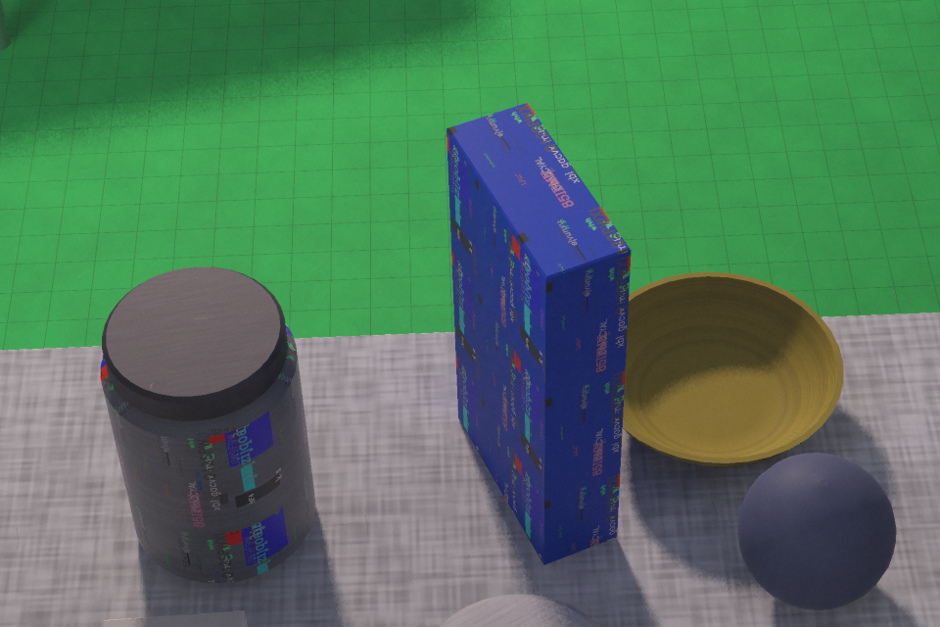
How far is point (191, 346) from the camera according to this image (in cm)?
85.7

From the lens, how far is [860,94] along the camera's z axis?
2.105 metres

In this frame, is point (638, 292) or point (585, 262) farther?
point (638, 292)

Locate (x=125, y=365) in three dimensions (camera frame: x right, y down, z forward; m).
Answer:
(-0.138, 0.021, 0.850)

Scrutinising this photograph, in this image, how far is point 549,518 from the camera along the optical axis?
90.9 cm

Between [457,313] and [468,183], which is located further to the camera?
[457,313]

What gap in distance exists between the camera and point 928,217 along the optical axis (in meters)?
1.988

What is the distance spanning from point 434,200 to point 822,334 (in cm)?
105.7

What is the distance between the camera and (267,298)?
874 millimetres

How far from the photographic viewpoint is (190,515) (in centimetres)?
88.9

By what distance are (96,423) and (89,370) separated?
0.034 m

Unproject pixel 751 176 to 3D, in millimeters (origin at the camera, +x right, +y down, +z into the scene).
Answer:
(270, -131, 2030)

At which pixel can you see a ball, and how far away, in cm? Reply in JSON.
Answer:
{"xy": [817, 531], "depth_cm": 86.9}

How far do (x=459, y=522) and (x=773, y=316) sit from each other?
0.184m

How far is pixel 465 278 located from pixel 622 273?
0.105 metres

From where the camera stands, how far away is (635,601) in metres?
0.920

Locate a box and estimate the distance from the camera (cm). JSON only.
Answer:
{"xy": [539, 328], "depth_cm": 82.5}

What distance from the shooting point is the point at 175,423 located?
2.789 ft

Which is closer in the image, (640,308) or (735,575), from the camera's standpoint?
(735,575)
